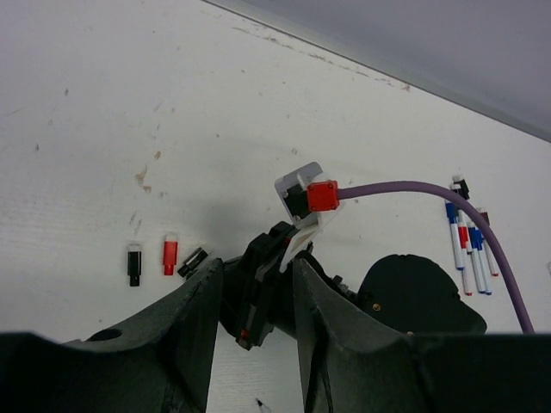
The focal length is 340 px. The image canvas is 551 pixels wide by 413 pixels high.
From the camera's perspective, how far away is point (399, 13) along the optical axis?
16.16 inches

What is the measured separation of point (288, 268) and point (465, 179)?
0.429m

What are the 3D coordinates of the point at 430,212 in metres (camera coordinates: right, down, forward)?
(0.226, 0.005, 0.504)

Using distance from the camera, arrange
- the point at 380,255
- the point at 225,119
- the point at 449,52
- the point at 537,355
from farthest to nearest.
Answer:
the point at 449,52 → the point at 380,255 → the point at 225,119 → the point at 537,355

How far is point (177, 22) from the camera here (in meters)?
0.384

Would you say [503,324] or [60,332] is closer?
[60,332]

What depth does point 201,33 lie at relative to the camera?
0.394m

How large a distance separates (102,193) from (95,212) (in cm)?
2.0

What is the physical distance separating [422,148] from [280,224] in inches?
13.12

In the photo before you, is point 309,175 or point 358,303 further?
point 309,175

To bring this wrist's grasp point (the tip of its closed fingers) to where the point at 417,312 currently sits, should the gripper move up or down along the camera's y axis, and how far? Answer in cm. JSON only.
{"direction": "down", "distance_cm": 3.2}

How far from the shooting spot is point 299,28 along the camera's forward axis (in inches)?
17.88

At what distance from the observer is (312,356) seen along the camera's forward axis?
8.4 cm

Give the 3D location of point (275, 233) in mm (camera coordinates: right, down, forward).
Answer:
(-5, 20, 280)

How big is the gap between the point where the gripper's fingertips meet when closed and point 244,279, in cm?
13.1

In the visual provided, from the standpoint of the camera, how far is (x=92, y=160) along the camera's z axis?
1.069 feet

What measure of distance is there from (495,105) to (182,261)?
23.83 inches

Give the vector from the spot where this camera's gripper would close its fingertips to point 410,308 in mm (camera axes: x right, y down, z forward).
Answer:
(79, 30, 35)

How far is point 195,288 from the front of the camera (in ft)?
0.356

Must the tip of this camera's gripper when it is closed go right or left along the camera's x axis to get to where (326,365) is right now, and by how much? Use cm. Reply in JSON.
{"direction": "right", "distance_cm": 1.7}

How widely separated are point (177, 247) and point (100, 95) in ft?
0.567

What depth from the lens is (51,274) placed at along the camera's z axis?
298 mm

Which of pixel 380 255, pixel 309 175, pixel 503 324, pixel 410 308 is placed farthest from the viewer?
pixel 503 324

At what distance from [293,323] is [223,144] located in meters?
0.219

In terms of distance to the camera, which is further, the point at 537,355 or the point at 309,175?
the point at 309,175

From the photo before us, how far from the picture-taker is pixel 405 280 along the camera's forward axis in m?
0.193

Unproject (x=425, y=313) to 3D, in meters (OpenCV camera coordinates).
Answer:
(0.079, 0.057, 0.182)
